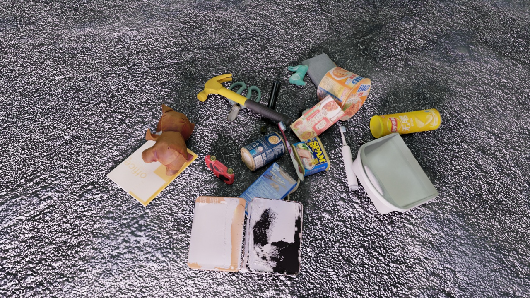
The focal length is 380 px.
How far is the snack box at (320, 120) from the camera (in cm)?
113.8
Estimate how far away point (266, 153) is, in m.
1.04
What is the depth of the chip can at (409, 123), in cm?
119.8
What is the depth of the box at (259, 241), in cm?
91.4
